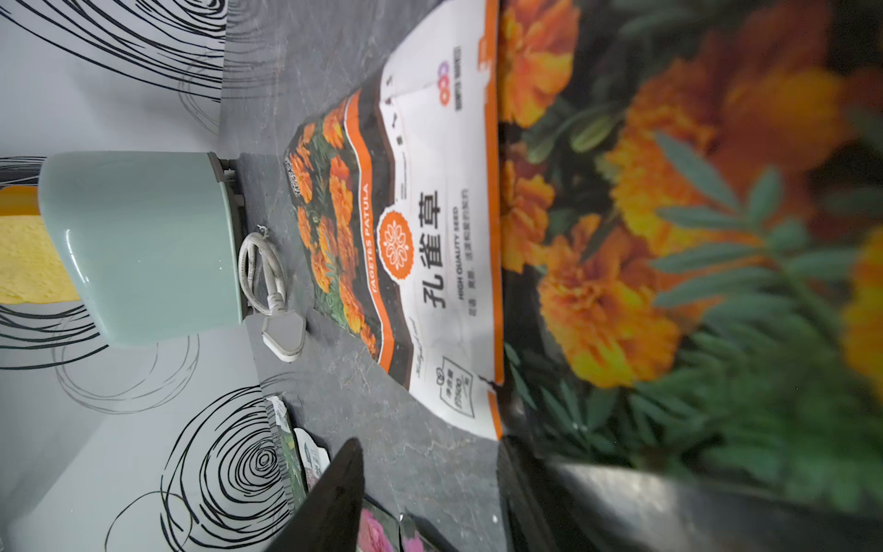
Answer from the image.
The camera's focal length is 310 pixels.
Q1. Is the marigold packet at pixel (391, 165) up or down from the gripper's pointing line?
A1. up

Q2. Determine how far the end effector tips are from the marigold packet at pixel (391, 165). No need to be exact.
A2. 3 inches

